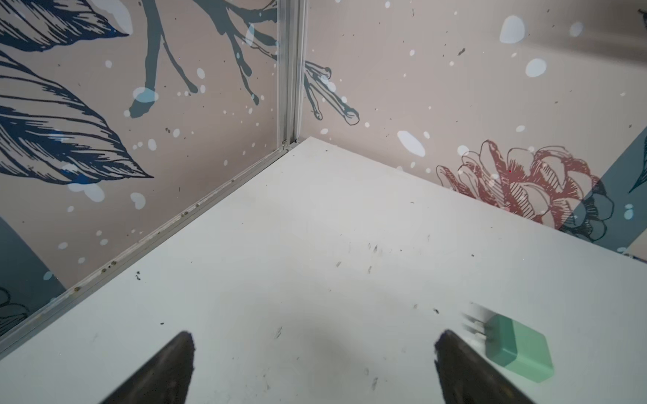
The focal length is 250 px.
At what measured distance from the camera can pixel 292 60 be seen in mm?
492

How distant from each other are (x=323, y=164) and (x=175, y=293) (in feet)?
1.053

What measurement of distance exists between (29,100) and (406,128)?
0.513 m

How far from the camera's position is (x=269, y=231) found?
0.348m

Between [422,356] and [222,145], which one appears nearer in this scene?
[422,356]

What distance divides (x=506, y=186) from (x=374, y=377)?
0.403 m

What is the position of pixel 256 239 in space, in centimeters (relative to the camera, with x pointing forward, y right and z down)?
(33.6, -9.2, 4.7)

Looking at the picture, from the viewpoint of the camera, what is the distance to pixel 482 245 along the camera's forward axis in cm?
38.2

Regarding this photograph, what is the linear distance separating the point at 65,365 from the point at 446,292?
1.277 feet

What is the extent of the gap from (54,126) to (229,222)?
0.663ft

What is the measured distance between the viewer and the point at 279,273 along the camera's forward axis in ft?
0.988

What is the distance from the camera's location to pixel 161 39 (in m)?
0.298

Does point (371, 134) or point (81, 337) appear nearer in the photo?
point (81, 337)

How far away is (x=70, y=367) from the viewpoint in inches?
8.12

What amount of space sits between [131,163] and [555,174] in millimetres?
640

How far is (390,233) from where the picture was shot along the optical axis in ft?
1.236

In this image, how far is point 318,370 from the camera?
232 millimetres

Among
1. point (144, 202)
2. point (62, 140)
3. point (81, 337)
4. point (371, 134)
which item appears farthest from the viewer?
point (371, 134)

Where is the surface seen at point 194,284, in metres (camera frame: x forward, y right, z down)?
(0.277, -0.147, 0.087)

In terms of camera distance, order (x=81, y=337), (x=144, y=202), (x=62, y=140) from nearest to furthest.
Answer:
(x=81, y=337) → (x=62, y=140) → (x=144, y=202)

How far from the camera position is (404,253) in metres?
0.351

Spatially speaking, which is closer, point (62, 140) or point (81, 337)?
point (81, 337)

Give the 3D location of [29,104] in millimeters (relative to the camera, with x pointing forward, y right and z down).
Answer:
(218, -272, -84)
